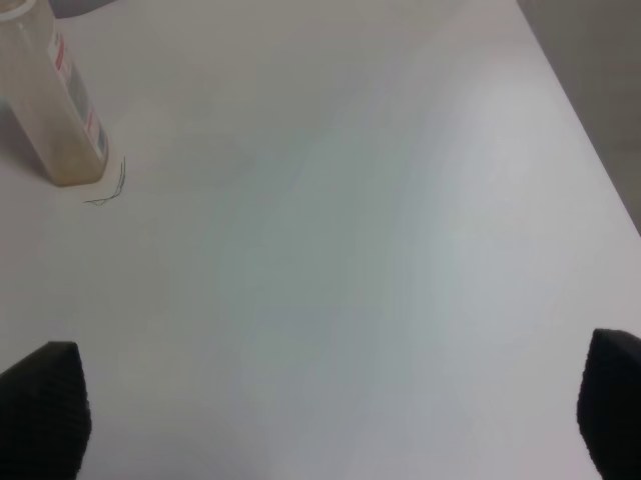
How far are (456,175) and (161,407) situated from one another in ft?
0.89

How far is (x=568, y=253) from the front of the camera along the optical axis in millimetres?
417

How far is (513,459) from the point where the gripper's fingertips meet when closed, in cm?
25.1

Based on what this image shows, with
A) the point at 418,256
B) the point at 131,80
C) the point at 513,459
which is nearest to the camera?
the point at 513,459

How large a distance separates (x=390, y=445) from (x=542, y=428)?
8.6 centimetres

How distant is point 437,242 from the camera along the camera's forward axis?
426mm

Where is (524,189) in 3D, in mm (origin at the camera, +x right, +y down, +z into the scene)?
(154, -41, 455)

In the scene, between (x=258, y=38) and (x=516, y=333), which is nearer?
(x=516, y=333)

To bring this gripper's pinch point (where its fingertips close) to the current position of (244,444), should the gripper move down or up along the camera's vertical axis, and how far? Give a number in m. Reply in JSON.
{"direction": "down", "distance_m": 0.082}

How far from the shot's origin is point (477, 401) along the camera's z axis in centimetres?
35.3

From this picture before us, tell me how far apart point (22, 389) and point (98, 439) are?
27.5 cm

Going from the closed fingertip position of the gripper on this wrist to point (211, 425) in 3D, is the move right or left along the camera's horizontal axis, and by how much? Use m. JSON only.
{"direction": "left", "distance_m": 0.066}

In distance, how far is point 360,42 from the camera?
575 millimetres

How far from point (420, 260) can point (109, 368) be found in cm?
21.3

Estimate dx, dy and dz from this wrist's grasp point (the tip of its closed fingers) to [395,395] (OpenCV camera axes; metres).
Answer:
(0.041, 0.059, 0.236)

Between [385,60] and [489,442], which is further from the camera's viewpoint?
[385,60]

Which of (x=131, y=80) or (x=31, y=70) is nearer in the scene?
(x=31, y=70)

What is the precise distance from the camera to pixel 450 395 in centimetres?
35.6

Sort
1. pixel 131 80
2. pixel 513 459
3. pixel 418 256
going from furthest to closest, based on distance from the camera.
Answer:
pixel 131 80, pixel 418 256, pixel 513 459

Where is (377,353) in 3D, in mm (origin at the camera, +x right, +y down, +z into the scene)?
(36, 68, 373)

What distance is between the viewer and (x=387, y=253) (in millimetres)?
421

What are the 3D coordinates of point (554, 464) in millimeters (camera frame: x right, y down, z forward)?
(128, 120, 330)

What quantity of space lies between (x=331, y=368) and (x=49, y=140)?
258 millimetres

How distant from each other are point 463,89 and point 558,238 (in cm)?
17.3

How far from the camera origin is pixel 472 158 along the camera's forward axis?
1.563ft

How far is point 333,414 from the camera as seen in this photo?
13.78 inches

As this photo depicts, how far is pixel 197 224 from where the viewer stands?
17.39 inches
